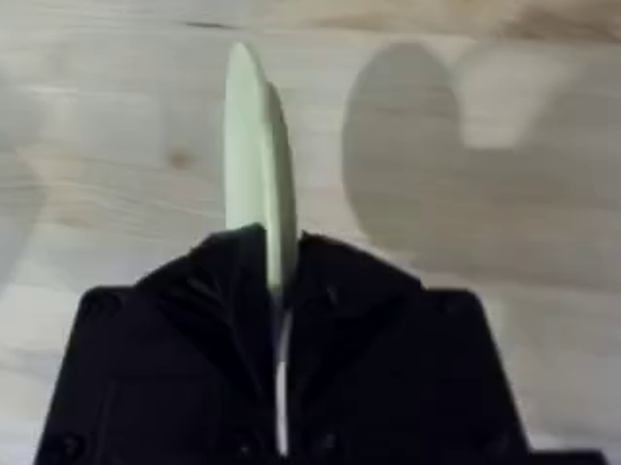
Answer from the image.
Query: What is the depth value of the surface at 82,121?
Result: 45.5 cm
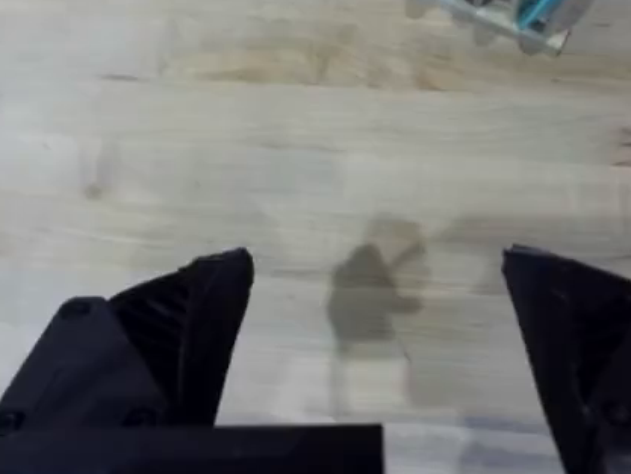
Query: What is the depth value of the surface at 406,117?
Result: 37.9 cm
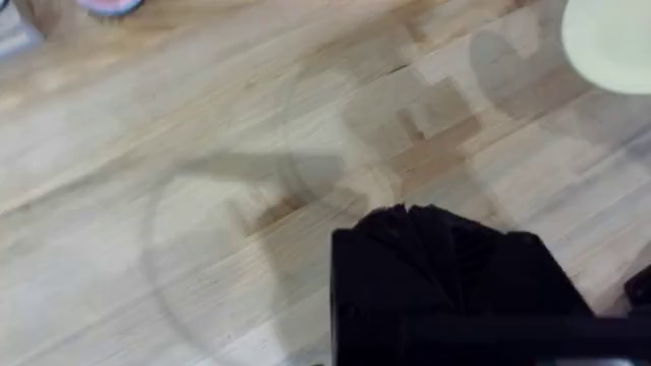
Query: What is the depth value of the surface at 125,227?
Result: 38.9 cm
